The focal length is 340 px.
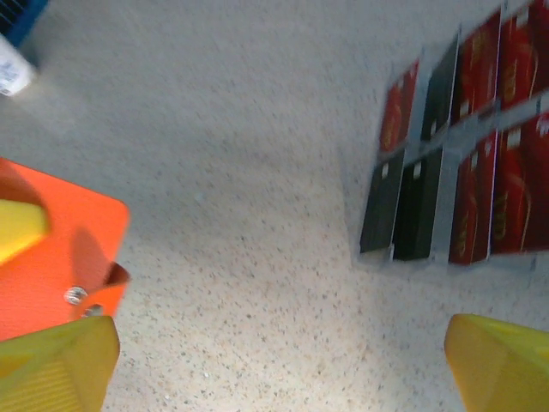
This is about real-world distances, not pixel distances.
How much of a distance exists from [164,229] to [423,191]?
0.846ft

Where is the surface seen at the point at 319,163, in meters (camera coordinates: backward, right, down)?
(-0.342, 0.044, -0.047)

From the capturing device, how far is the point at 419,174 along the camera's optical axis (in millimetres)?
258

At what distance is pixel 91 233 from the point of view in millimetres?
164

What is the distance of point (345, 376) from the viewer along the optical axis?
0.881 ft

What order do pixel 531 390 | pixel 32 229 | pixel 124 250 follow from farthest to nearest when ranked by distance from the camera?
pixel 124 250 > pixel 32 229 > pixel 531 390

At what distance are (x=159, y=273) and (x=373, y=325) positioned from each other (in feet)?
0.70

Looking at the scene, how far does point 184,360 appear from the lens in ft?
1.00

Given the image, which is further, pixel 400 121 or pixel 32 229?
pixel 400 121

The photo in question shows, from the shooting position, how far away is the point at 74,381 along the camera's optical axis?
0.08 m

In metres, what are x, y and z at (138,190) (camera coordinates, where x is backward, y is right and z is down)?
(-0.389, -0.159, -0.022)

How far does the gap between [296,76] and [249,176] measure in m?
0.13

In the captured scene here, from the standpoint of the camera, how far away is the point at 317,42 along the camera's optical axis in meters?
0.40

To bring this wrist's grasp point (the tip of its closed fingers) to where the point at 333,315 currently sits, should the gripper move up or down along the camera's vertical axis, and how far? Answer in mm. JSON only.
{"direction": "down", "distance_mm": 56}

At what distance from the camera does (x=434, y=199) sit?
230 mm

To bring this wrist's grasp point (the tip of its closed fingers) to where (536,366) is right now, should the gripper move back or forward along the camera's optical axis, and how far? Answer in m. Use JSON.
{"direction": "back", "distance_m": 0.030}

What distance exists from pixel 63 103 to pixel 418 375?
1.807 feet

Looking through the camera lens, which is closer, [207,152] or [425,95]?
[425,95]

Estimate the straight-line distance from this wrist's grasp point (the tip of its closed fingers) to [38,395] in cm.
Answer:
5.6

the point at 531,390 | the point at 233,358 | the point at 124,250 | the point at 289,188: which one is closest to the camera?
the point at 531,390

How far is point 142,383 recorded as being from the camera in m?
0.31

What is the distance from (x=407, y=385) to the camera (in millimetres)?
255

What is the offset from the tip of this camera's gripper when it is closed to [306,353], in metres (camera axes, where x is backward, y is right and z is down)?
(-0.189, 0.025, 0.086)

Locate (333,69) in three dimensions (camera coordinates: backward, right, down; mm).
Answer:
(-378, 65, -158)

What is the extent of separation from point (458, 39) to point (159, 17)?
416 millimetres

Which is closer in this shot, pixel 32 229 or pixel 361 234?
pixel 32 229

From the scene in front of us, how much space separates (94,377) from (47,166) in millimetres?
453
